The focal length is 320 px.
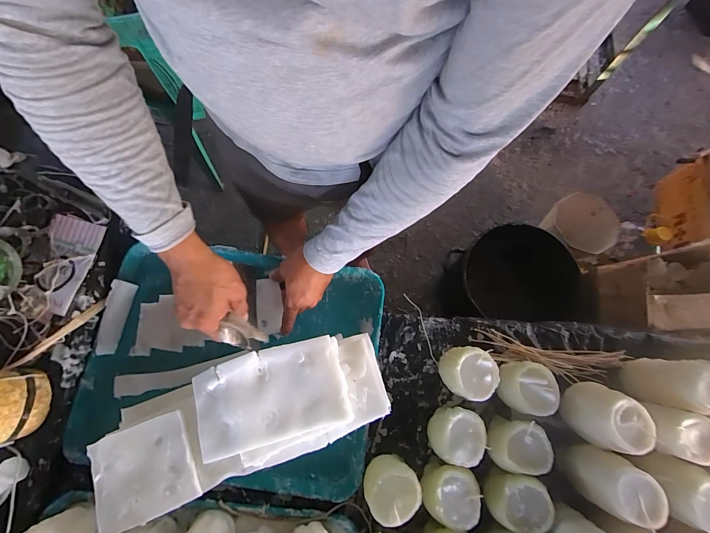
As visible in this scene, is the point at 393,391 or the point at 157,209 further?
the point at 393,391

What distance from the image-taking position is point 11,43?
247 millimetres

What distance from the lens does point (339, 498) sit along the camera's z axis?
0.458 metres

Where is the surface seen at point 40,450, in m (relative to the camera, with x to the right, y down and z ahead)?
(-0.425, 0.249, 0.433)

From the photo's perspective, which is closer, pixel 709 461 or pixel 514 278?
pixel 709 461

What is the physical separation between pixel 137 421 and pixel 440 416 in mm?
419

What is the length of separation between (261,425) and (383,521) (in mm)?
203

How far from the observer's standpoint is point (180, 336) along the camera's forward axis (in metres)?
0.513

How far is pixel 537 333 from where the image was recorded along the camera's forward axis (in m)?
0.536

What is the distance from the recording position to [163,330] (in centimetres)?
51.5

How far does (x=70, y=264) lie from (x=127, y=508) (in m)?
0.358

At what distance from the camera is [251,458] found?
0.412 meters

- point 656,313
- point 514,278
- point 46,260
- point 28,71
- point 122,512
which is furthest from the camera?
point 514,278

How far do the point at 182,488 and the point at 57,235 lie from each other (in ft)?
1.408

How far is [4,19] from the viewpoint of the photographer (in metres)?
0.240

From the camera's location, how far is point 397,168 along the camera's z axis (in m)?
0.354

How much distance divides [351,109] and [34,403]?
0.551 meters

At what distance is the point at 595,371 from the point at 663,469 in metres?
0.139

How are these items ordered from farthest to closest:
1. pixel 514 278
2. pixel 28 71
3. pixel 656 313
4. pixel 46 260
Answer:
1. pixel 514 278
2. pixel 656 313
3. pixel 46 260
4. pixel 28 71

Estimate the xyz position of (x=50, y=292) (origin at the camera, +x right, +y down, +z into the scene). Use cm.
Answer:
(-45.8, 3.9, 48.4)

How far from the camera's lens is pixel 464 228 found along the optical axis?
1250 millimetres

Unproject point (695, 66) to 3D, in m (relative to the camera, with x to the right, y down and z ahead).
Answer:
(1.483, -0.873, 1.399)

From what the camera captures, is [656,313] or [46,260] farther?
[656,313]
